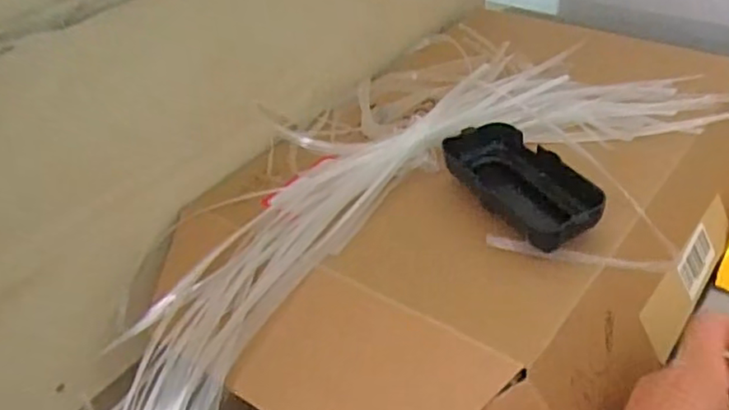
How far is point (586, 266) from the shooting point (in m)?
0.326

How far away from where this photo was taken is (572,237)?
0.332m

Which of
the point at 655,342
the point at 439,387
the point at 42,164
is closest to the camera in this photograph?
the point at 439,387

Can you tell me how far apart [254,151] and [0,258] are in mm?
158

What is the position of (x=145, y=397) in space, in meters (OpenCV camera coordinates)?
(-0.123, 0.112, 0.383)

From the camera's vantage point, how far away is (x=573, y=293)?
318 millimetres

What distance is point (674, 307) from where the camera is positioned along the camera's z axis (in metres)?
0.363

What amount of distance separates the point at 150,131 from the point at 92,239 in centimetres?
7.5

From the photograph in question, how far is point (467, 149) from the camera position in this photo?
394 millimetres

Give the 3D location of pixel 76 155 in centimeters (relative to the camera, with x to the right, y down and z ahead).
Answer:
(-15.7, -2.6, 39.2)

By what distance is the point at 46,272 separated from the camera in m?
0.405

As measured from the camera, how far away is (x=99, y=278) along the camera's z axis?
0.424m

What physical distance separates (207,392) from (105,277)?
0.118m

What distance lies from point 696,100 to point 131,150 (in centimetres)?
37.4

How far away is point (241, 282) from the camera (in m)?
0.376

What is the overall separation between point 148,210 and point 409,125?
174mm

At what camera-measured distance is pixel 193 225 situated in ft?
1.378

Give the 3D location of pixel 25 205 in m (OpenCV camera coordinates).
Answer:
(-0.181, 0.002, 0.385)

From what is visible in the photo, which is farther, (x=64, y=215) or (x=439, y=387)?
(x=64, y=215)

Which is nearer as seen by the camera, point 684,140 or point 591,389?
point 591,389

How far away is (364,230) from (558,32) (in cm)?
29.6

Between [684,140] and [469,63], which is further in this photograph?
[469,63]

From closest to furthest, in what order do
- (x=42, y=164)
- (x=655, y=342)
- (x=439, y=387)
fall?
1. (x=439, y=387)
2. (x=655, y=342)
3. (x=42, y=164)
